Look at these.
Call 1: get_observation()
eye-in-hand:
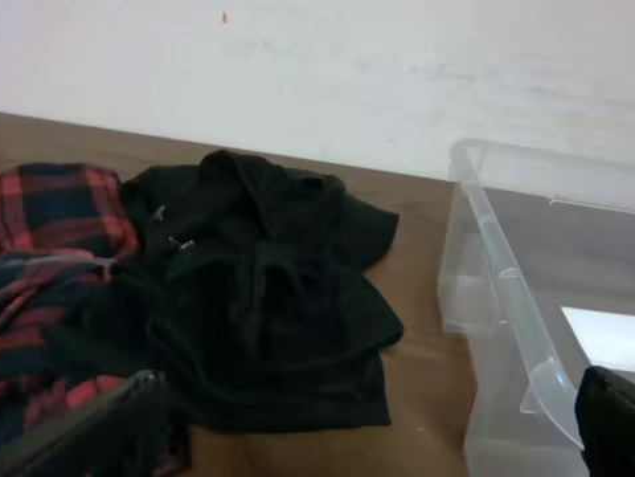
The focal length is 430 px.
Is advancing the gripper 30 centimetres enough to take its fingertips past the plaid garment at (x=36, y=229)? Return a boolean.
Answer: True
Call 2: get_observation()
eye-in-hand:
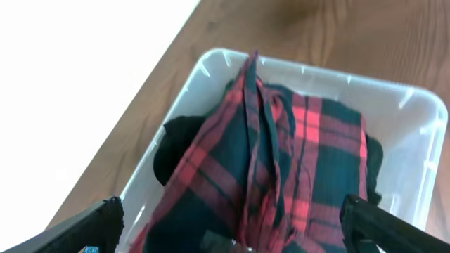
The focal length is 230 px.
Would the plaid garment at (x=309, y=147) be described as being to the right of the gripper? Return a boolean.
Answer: True
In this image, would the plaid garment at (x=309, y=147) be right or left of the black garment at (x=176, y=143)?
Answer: Right
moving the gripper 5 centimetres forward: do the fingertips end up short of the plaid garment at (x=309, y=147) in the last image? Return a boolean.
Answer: True
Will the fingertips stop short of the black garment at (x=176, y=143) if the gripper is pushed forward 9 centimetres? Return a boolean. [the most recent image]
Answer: True
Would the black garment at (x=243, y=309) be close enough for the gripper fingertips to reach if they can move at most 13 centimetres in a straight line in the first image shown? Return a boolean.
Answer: False
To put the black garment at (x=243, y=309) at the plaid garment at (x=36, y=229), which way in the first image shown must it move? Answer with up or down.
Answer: Up
